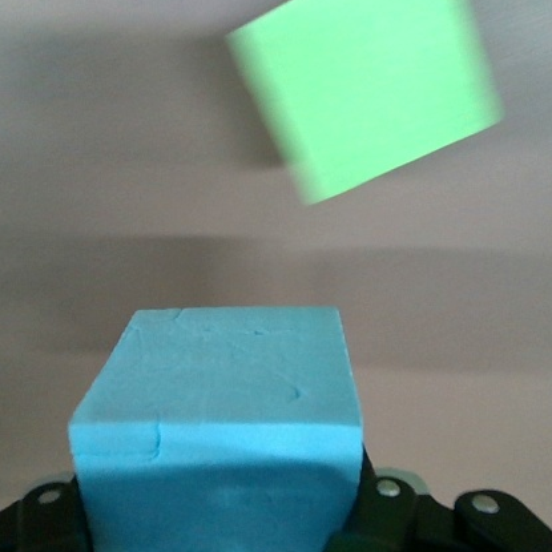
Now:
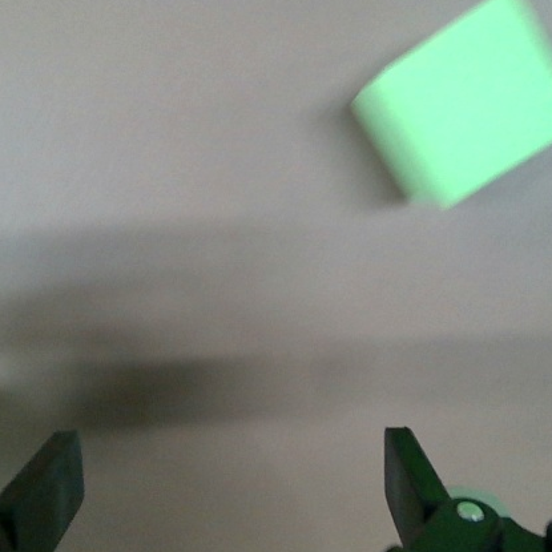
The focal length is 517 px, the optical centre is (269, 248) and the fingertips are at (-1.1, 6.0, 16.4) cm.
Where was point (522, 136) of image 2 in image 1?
[413, 132]
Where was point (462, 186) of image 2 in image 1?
[337, 184]
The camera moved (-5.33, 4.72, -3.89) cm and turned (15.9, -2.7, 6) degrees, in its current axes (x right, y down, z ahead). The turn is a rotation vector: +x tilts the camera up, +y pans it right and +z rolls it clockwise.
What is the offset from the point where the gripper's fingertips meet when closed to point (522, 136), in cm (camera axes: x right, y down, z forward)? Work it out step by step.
Match in image 1: (413, 132)
Lens distortion: small
With the camera's turn undone = (413, 132) rotated by (-15.9, 2.7, -6) degrees = (430, 261)
Parallax in y = 261 - 136 = 125 px
Pixels from centre = 261 - 248 = 13 px
Depth = (focal length * move down - pixels from centre * move ahead) / parallax = (517 * 4.72 - 13 * (-3.89)) / 125 = (2440.24 - (-50.57)) / 125 = 2490.81 / 125 = 19.9 cm
Right of the camera = (x - centre x) * depth / focal length = (522 - 269) * 19.9 / 517 = 9.7 cm
Down from the camera = (y - centre y) * depth / focal length = (136 - 248) * 19.9 / 517 = -4.3 cm
From the fingertips = (right, down, depth) - fingertips = (9.7, -4.3, 19.9) - (-1.1, 6.0, 16.4) = (10.8, -10.3, 3.5) cm
Between the fingers? no
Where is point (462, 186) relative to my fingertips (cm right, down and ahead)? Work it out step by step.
Match in image 1: (337, 184)
Lens distortion: small
With the camera's turn undone = (337, 184) rotated by (-15.9, 2.7, -6) degrees = (363, 320)
Parallax in y = 320 - 186 = 134 px
Pixels from centre = 320 - 248 = 72 px
Depth = (focal length * move down - pixels from centre * move ahead) / parallax = (517 * 4.72 - 72 * (-3.89)) / 134 = (2440.24 - (-280.08)) / 134 = 2720.32 / 134 = 20.3 cm
Right of the camera = (x - centre x) * depth / focal length = (462 - 269) * 20.3 / 517 = 7.6 cm
Down from the camera = (y - centre y) * depth / focal length = (186 - 248) * 20.3 / 517 = -2.4 cm
From the fingertips = (right, down, depth) - fingertips = (7.6, -2.4, 20.3) - (-1.1, 6.0, 16.4) = (8.7, -8.4, 3.9) cm
Between the fingers? no
